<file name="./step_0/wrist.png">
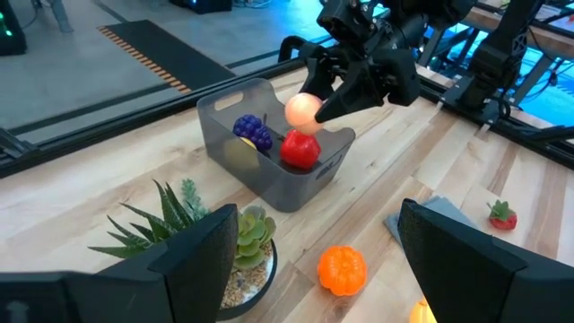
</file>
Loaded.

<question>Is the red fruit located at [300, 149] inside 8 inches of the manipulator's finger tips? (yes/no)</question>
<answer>no</answer>
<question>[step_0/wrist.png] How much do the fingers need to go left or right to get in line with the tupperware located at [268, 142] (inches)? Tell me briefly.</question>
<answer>1.7 inches to the left, more or less.</answer>
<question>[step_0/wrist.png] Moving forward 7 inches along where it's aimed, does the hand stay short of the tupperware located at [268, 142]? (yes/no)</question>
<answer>yes</answer>
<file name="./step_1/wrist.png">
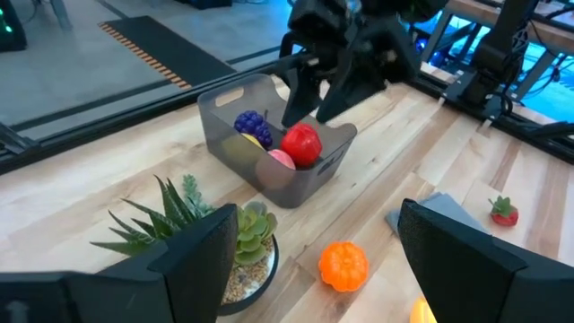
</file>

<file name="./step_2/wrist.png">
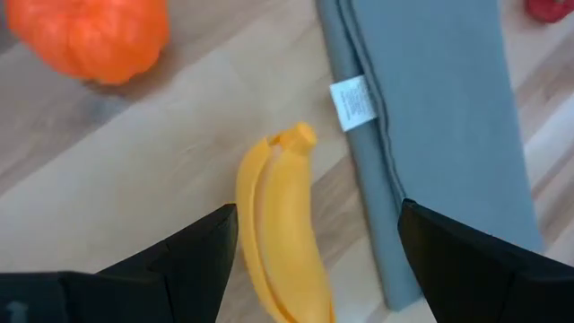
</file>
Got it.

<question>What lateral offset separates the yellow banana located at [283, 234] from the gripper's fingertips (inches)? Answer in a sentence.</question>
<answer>My estimate is 0.5 inches to the left.</answer>
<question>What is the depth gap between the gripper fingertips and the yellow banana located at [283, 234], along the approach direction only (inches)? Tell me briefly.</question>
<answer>0.4 inches.</answer>
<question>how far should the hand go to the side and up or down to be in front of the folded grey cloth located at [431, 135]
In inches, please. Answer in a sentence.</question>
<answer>Correction is 3.0 inches to the right and 0.5 inches up.</answer>
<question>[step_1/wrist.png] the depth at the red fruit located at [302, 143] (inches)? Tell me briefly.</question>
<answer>16.3 inches from the camera.</answer>
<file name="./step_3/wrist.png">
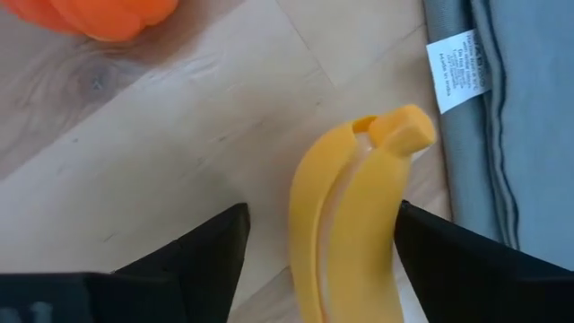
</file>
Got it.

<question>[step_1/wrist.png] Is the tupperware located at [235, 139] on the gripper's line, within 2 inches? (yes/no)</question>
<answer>no</answer>
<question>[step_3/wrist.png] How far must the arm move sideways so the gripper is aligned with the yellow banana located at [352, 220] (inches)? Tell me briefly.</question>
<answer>0.3 inches to the right.</answer>
